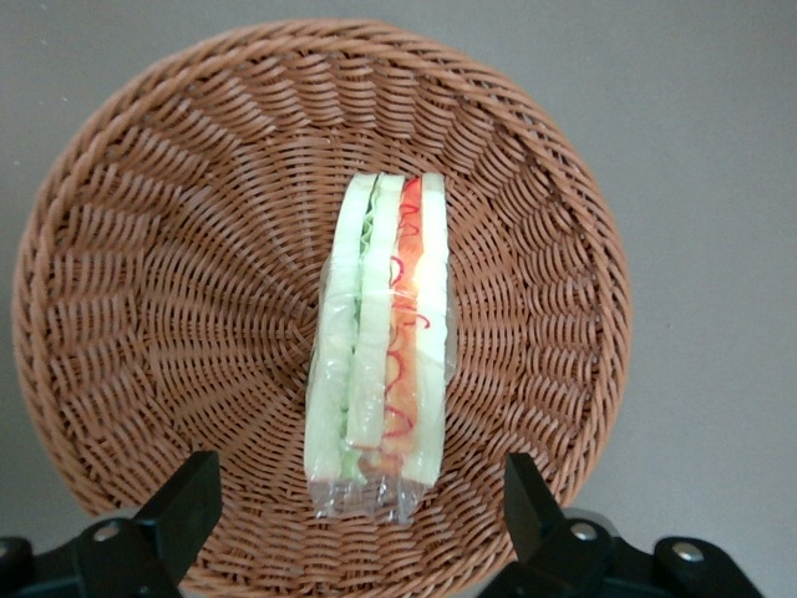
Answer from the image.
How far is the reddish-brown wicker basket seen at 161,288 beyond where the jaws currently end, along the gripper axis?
10.8 centimeters.
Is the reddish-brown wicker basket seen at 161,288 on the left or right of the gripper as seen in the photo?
Left.
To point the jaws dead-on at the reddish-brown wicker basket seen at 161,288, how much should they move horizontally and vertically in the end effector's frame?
11.8 centimeters left and 4.5 centimeters up.
